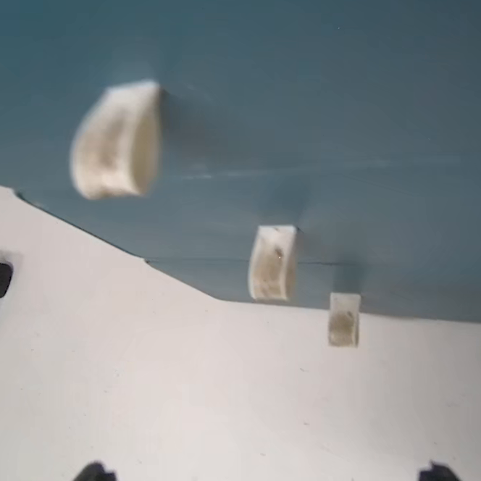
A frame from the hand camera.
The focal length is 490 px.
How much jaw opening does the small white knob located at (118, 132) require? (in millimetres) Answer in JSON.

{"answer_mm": 16}

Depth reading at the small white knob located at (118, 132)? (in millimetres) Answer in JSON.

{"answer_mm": 91}

